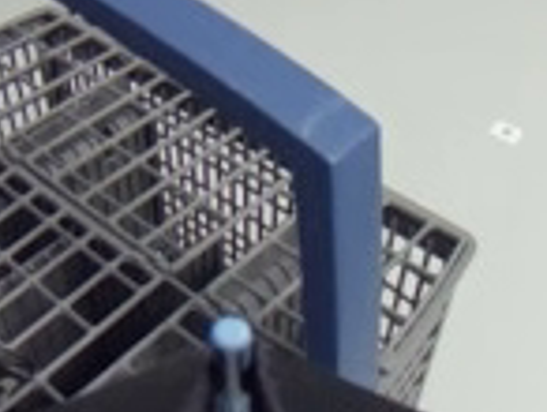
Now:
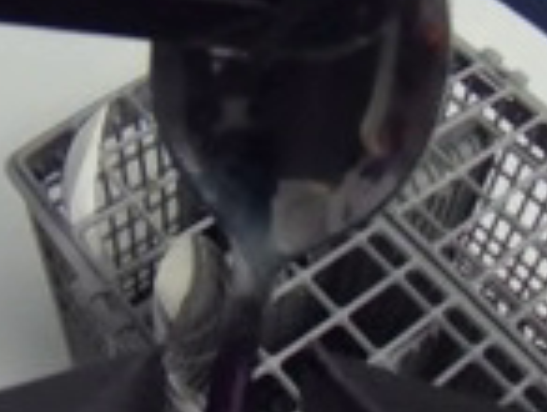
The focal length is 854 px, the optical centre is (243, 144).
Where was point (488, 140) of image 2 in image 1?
[117, 104]
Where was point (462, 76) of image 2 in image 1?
[97, 61]
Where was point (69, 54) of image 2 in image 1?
out of view
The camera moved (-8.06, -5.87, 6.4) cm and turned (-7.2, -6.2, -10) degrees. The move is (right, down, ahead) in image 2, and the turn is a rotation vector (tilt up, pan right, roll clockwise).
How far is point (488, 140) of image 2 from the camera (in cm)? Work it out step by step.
Match in image 1: (117, 104)
Lens distortion: too large to triangulate
Estimated depth ~ 25.2 cm
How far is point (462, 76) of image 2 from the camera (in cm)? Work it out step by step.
Match in image 1: (97, 61)
Lens distortion: too large to triangulate
Estimated depth ~ 26.4 cm
